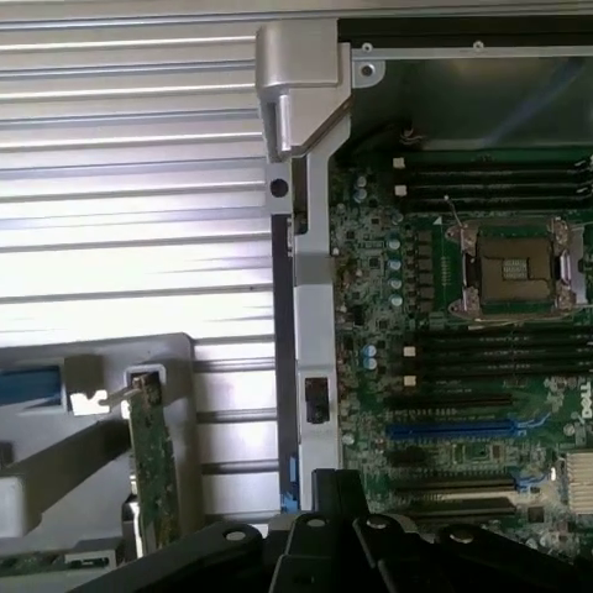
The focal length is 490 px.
[request] To tow the cpu socket toward the nearer side edge of the picture, do you pull it right?
Options: no | yes
[reply] yes
[request] Measuring x from the photo's centre, increasing to the left, is the motherboard at (517, 284)'s horizontal error negative or positive?
Options: negative | positive
[reply] negative
